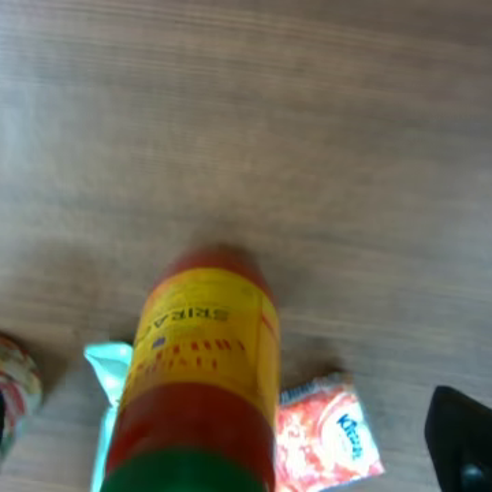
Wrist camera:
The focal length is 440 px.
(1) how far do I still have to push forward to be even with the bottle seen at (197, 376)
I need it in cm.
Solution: 2.6cm
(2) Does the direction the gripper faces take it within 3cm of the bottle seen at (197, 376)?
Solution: yes
